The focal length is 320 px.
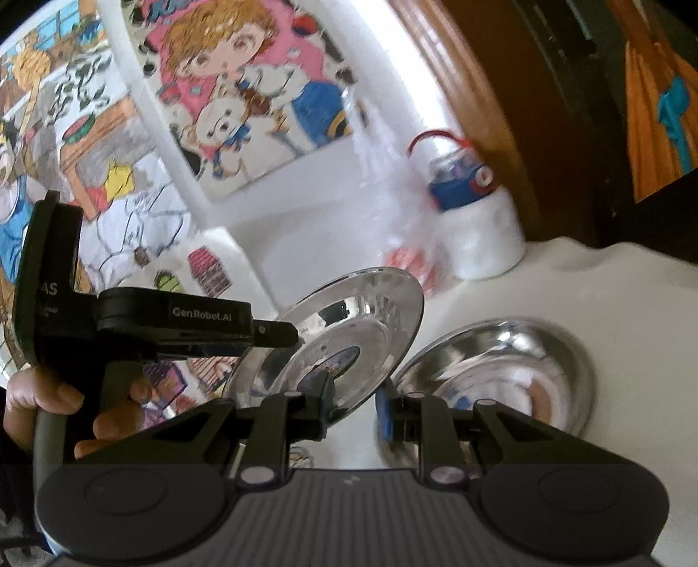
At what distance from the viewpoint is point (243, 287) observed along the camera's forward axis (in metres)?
0.390

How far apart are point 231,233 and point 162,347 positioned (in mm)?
236

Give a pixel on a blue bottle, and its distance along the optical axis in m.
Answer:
[458, 174], 0.350 m

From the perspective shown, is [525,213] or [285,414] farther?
[525,213]

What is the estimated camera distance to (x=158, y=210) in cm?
32.5

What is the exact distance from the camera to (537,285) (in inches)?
12.98

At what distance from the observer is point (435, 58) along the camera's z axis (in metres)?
0.349

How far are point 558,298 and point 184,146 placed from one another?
0.464 meters

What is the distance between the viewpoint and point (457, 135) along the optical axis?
16.65 inches

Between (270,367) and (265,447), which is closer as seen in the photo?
(265,447)

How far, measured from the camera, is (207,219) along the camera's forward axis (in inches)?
13.94

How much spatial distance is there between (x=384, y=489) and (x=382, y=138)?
1.168 feet

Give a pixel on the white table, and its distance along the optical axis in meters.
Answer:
(588, 284), 0.278 meters

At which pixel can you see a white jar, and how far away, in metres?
(488, 244), 0.367 metres

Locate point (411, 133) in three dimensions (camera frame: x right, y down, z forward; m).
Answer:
(0.093, -0.265, 0.452)

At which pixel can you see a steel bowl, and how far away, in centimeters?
(515, 371), 23.3 centimeters

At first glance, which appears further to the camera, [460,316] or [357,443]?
[460,316]

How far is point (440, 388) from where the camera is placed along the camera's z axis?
260 millimetres

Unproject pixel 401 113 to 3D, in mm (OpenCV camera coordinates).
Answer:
(77, -297, 440)

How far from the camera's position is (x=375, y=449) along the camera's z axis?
261 millimetres

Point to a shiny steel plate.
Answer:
(349,314)

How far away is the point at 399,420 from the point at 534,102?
0.508 m
